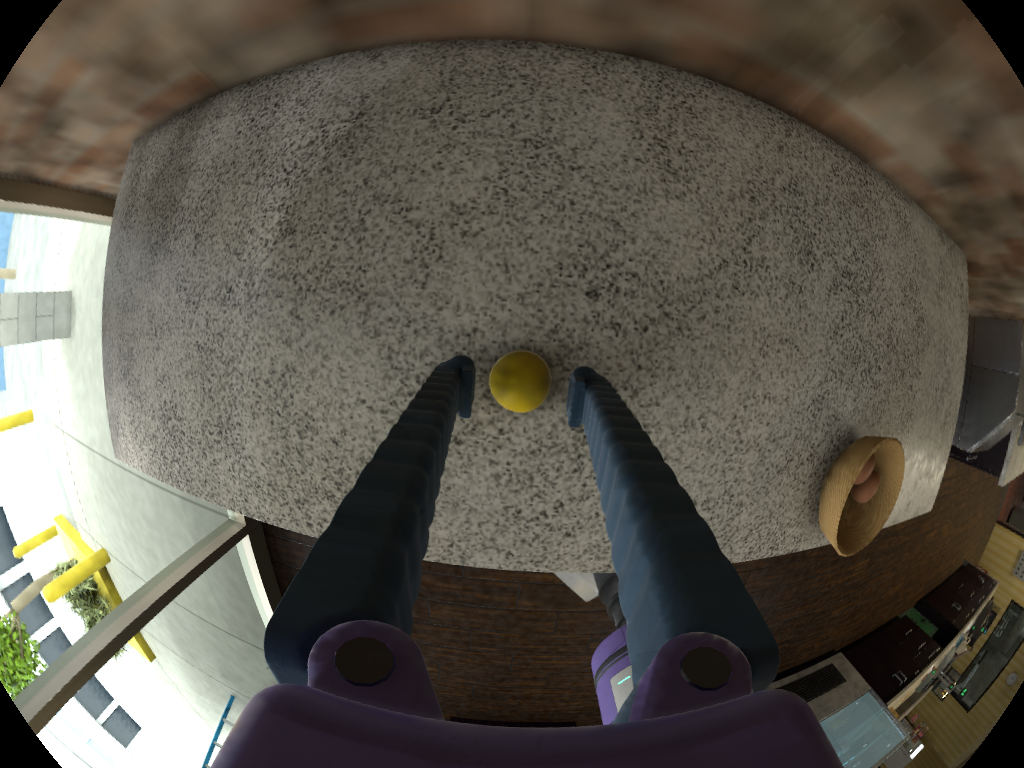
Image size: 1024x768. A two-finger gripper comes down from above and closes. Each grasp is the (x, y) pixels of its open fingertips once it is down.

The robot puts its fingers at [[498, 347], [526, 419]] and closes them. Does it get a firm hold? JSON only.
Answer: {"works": true}

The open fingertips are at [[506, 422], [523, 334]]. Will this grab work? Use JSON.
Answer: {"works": true}

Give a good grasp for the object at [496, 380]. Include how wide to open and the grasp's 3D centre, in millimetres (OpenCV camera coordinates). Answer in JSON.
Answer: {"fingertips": [[479, 382], [560, 377]], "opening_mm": 76, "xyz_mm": [7, -3, 331]}

